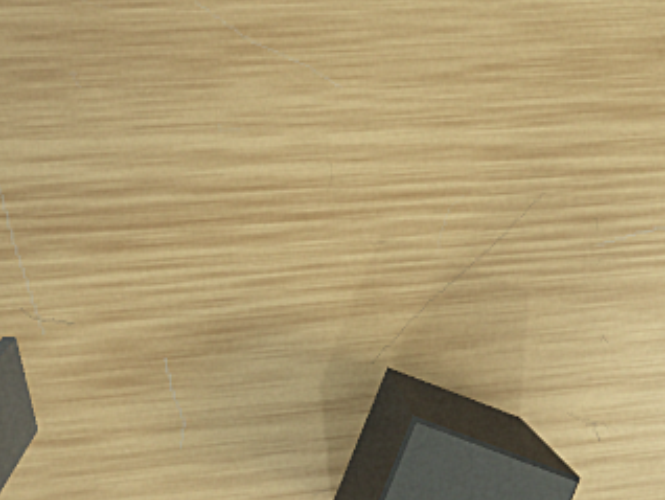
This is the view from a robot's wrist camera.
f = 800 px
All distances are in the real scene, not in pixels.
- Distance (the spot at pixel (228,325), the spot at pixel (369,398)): 4 cm
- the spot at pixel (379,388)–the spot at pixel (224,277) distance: 5 cm
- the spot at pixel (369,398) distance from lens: 23 cm
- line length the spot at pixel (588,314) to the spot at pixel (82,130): 15 cm
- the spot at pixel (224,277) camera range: 22 cm
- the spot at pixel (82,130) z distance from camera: 22 cm
